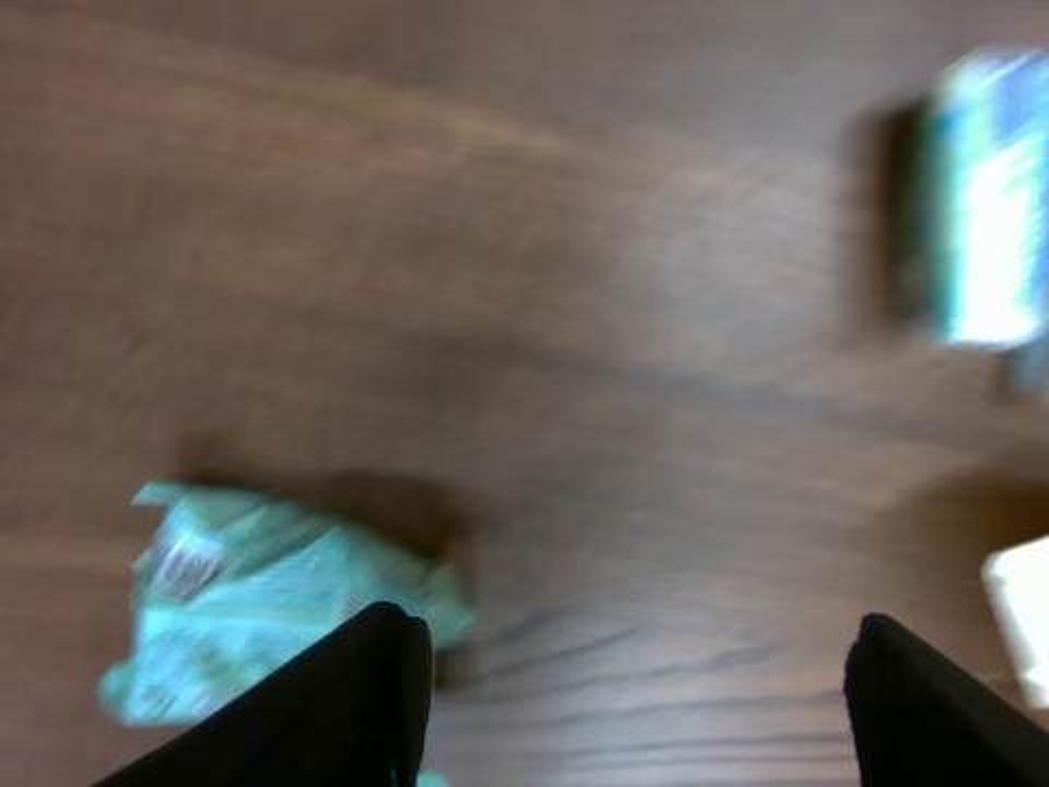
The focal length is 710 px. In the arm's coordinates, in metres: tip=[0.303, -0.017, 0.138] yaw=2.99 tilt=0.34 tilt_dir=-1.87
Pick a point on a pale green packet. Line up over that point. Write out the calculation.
Pale green packet: at (258, 569)
Where the gripper would land: (608, 443)
Offset right in the picture ≈ -0.112 m
Offset up in the picture ≈ -0.038 m
Picture right, in the arm's axes = (cos(yaw), sin(yaw)) = (cos(2.99), sin(2.99)) = (-0.989, 0.151)
Picture up, in the arm's axes = (-sin(yaw), cos(yaw)) = (-0.151, -0.989)
Move = offset right × picture right + offset up × picture up = -0.112 × (-0.989, 0.151) + (-0.038) × (-0.151, -0.989) = (0.117, 0.021) m
Goal = tip + move = (0.303, -0.017) + (0.117, 0.021) = (0.420, 0.004) m
Length of the move = √(0.117² + 0.021²) = 0.119 m
Lined up before the move (within 0.02 m)? 0.119 ≥ 0.02, so no
